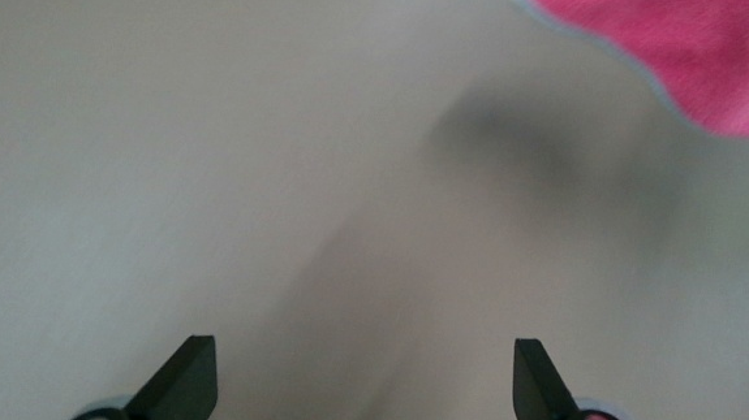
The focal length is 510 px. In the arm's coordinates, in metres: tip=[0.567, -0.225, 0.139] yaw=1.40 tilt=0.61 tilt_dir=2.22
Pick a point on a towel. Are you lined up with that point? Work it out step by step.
Towel: pixel (707, 24)
Going straight down, the gripper lands at: (276, 346)
Offset right in the image ≈ 0.167 m
Offset up in the image ≈ 0.146 m
Image right, in the arm's axes = (cos(yaw), sin(yaw)) = (cos(1.40), sin(1.40)) = (0.170, 0.985)
Image up, in the arm's axes = (-sin(yaw), cos(yaw)) = (-0.985, 0.170)
Move = offset right · image right + offset up · image up = 0.167 · (0.170, 0.985) + 0.146 · (-0.985, 0.170) = (-0.115, 0.189) m
Goal = tip + move = (0.567, -0.225) + (-0.115, 0.189) = (0.452, -0.036) m
Length of the move = √((-0.115)² + 0.189²) = 0.221 m
Lined up (within 0.02 m)? 0.221 ≥ 0.02, so no
